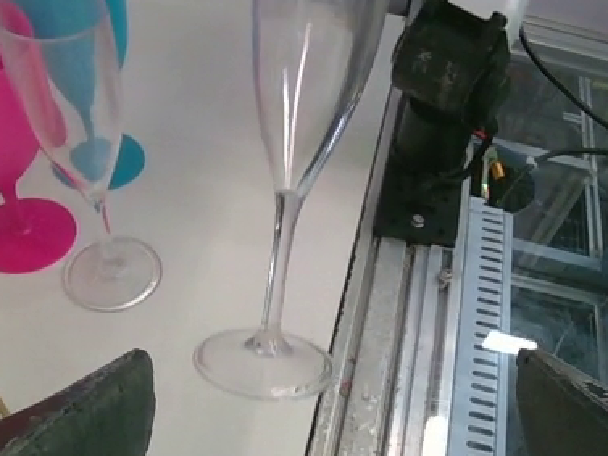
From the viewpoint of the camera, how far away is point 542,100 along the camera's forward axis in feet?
2.21

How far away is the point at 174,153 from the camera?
1.856 ft

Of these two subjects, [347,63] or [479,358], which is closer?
[347,63]

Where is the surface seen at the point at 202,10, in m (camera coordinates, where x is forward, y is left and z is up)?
(0.721, 0.110, 0.238)

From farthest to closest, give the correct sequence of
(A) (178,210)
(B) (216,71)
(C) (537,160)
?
(B) (216,71) → (C) (537,160) → (A) (178,210)

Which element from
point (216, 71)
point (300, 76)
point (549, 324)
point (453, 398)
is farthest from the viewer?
point (216, 71)

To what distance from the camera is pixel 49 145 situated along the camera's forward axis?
0.35 meters

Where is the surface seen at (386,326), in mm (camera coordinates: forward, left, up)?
(463, -62, -74)

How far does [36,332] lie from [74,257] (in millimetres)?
68

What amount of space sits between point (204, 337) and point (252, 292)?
0.172 ft

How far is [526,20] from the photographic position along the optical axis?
77.2 cm

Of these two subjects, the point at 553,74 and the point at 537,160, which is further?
the point at 553,74

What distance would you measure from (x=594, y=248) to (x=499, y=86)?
17.3 centimetres

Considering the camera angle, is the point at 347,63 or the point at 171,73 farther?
the point at 171,73

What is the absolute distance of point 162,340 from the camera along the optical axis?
439 millimetres

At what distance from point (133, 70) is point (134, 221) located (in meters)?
0.20

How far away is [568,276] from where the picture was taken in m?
0.51

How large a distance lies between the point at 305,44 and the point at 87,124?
15.6 cm

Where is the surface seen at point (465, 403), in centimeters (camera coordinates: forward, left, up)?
(42.5, -11.3, -12.3)

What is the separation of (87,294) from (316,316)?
16.6cm

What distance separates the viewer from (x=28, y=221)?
1.623ft

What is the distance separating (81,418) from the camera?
0.349ft

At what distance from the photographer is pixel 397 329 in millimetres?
464
